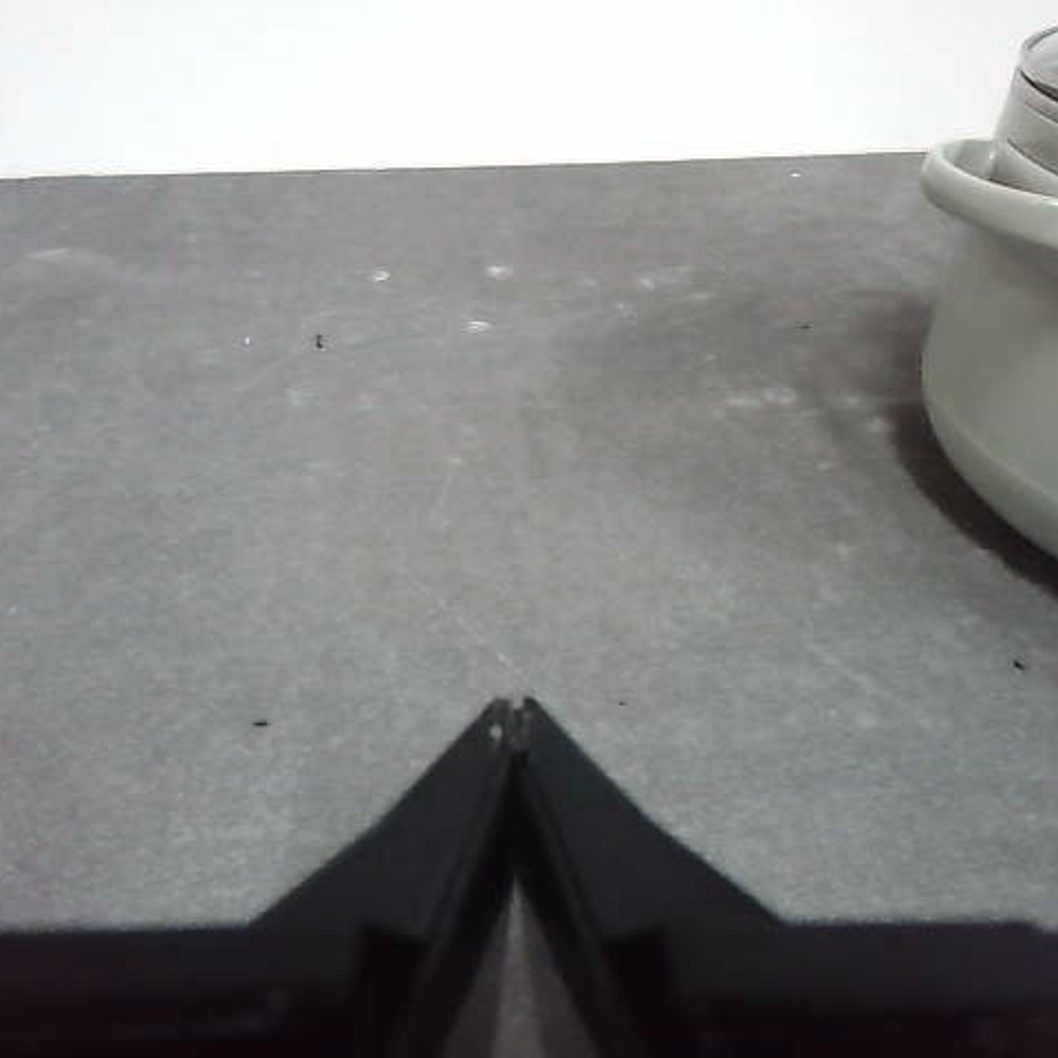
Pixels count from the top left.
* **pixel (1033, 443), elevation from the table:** 4.9 cm
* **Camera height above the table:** 20.5 cm
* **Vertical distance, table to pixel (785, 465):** 0.0 cm
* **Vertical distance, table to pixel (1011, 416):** 5.3 cm
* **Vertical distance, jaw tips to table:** 10.6 cm
